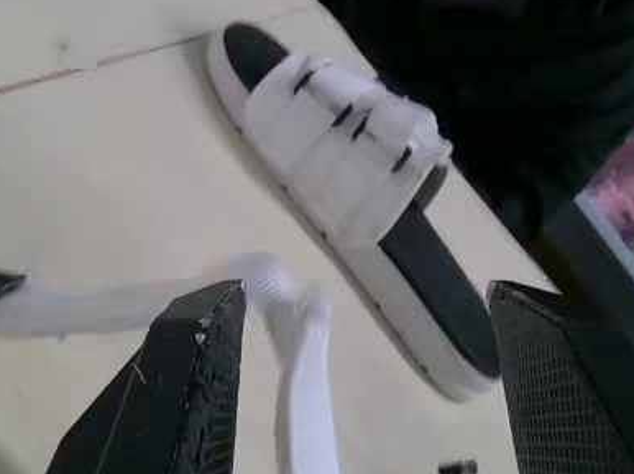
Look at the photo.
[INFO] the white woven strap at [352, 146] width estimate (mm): 108
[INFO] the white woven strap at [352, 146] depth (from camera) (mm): 361
